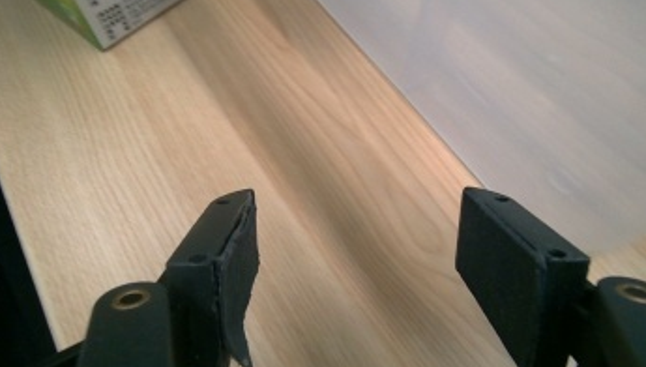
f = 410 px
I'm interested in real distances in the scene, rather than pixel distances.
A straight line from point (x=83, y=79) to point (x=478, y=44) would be 171 mm long.
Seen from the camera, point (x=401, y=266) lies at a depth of 135 mm.
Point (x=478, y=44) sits 183 mm from the camera.
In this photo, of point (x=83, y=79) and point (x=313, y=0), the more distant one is point (x=313, y=0).
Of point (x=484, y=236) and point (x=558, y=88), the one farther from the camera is point (x=558, y=88).
